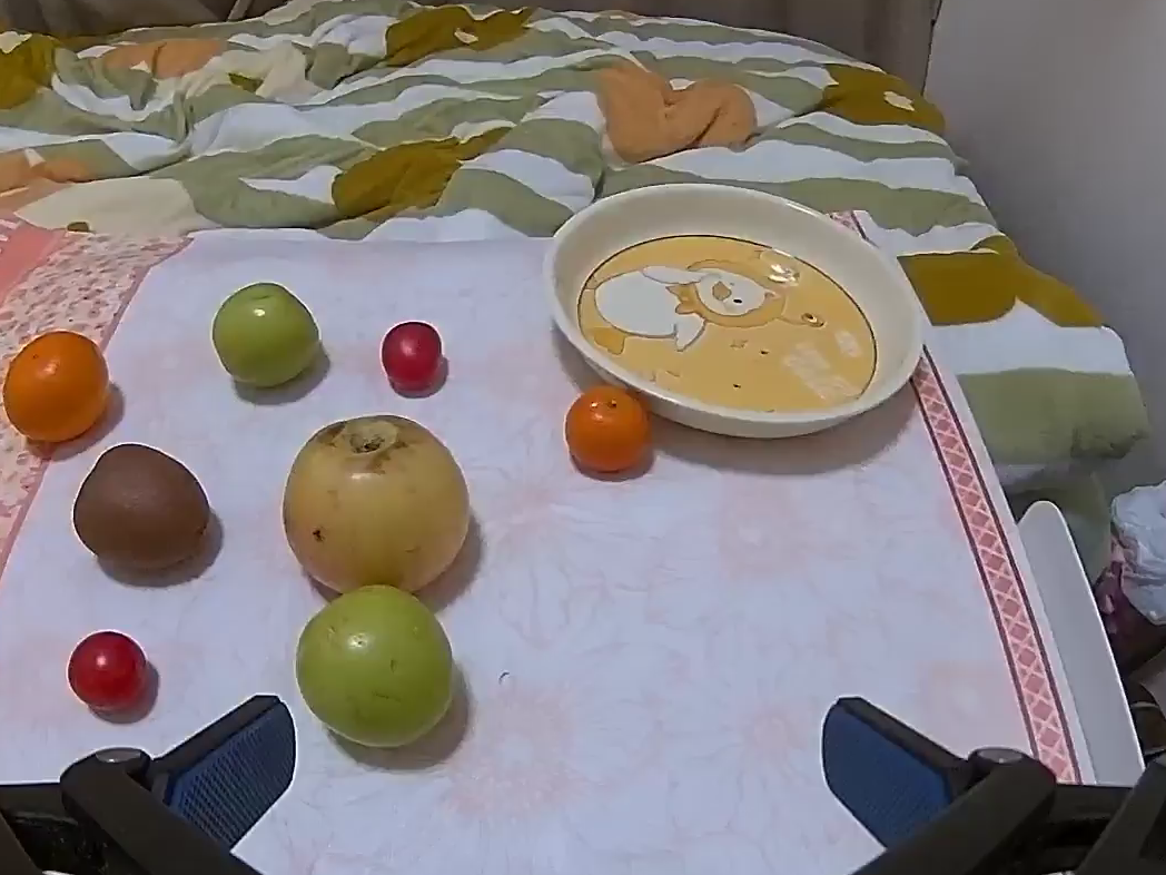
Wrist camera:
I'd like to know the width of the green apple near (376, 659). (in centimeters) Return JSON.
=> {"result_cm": 5.2}
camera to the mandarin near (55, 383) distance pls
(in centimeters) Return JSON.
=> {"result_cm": 35.4}
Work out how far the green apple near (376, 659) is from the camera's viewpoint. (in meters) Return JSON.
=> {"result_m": 0.263}
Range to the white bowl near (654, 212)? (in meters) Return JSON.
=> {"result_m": 0.468}
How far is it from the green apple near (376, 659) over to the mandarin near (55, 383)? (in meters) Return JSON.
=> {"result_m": 0.236}
